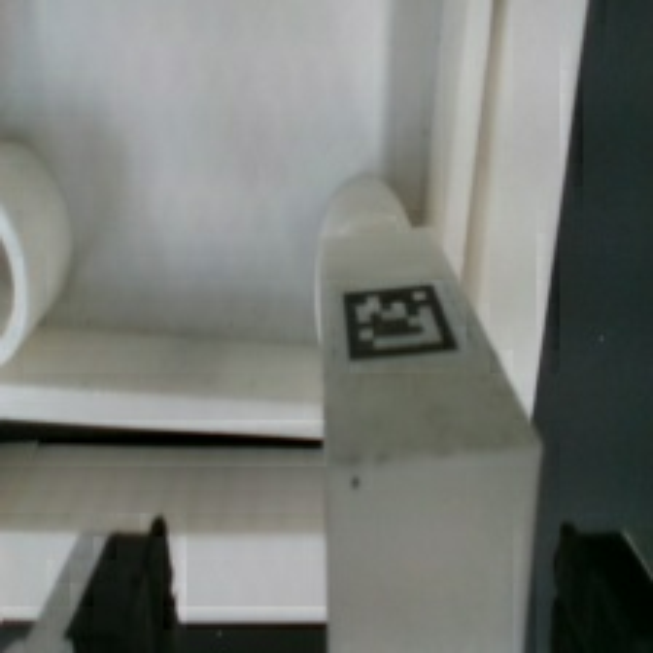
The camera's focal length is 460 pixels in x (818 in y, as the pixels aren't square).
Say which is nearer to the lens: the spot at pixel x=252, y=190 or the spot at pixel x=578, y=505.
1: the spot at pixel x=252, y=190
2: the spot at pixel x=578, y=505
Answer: 1
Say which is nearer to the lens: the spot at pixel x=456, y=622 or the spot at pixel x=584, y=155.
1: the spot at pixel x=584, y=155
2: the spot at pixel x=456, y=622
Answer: 2
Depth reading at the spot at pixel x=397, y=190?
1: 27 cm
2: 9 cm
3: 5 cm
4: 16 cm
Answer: 4
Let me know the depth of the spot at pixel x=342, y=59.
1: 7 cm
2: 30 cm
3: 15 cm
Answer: 3
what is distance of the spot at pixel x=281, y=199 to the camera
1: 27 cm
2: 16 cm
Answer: 2
